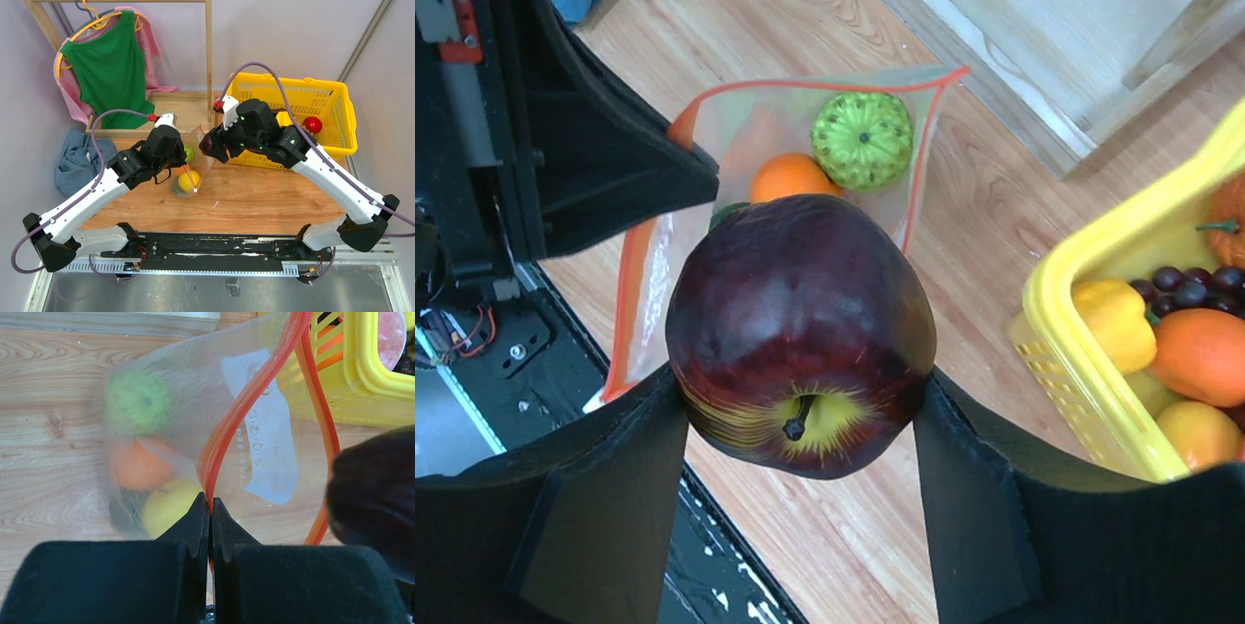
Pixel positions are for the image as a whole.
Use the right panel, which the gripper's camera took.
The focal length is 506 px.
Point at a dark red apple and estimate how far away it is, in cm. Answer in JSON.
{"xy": [800, 313], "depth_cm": 10.6}
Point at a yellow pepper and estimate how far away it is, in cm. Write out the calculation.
Position in the image: (1115, 322)
Opposite edges: (1096, 283), (1146, 365)
Apparent size = sqrt((1146 - 1096)^2 + (365 - 283)^2) = 96 px
Actual size: about 6.7 cm
Depth = focal length * actual size / apparent size = 506 * 6.7 / 96 = 35.3 cm
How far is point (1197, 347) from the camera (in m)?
0.343
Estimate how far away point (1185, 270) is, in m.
0.403
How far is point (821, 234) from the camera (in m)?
0.115
